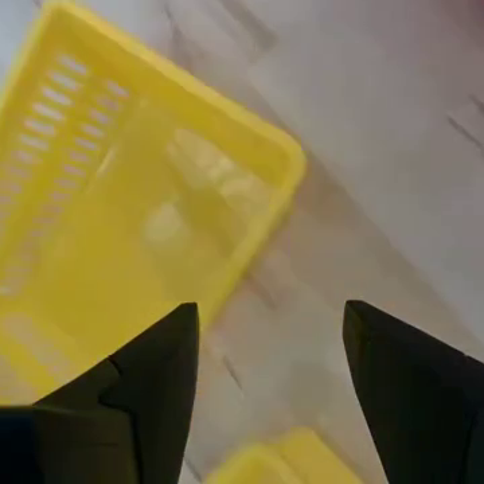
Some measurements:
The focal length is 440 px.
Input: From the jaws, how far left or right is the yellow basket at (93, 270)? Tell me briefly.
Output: 7.6 cm left, approximately.
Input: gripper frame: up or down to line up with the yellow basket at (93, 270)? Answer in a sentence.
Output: It's down.
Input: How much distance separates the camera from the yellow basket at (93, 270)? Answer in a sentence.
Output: It's 20.8 cm away.
